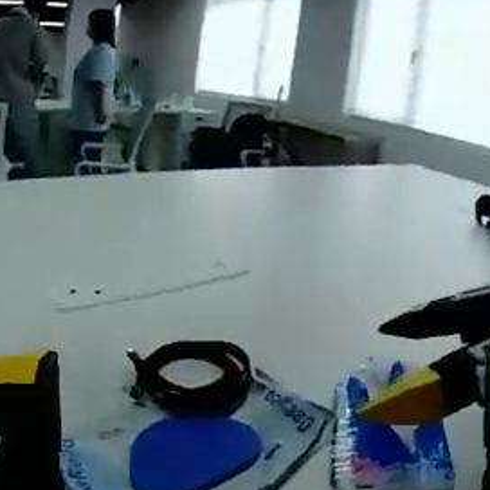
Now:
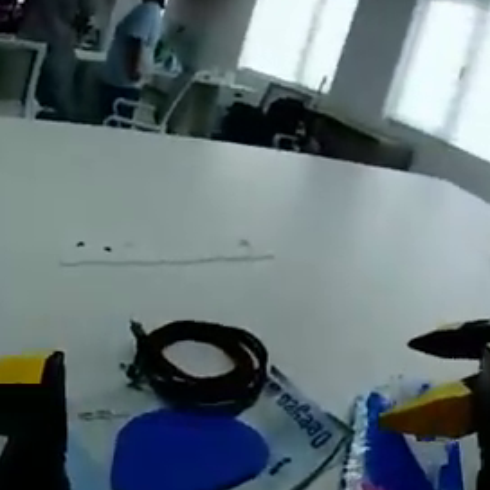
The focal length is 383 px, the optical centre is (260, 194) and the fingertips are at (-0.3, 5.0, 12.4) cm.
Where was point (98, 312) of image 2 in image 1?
[96, 347]
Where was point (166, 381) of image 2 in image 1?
[165, 395]
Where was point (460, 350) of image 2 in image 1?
[427, 329]
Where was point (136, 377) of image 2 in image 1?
[138, 396]
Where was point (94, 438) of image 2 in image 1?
[111, 450]
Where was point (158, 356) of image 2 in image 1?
[155, 376]
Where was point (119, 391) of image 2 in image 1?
[127, 410]
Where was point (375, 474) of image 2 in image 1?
[362, 449]
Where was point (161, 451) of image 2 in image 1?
[169, 454]
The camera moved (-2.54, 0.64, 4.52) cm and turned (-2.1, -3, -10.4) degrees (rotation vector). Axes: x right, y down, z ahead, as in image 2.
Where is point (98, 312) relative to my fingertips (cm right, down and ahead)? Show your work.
Match in image 1: (96, 347)
Lens distortion: too large to triangulate
Depth by eye ≈ 32.0 cm
Right of the camera ≈ -15.0 cm
Down from the camera ≈ 10.9 cm
Offset = (right, down, depth) − fingertips = (-15.0, 10.9, 32.0) − (-0.3, 5.0, 12.4) = (-14.7, 5.9, 19.6) cm
Would closing now pinch that exact spot? no
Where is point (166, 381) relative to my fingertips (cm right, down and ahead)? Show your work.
Match in image 1: (165, 395)
Lens distortion: too large to triangulate
Depth by eye ≈ 25.6 cm
Right of the camera ≈ -7.0 cm
Down from the camera ≈ 13.9 cm
Offset = (right, down, depth) − fingertips = (-7.0, 13.9, 25.6) − (-0.3, 5.0, 12.4) = (-6.7, 8.9, 13.2) cm
Would closing now pinch that exact spot? no
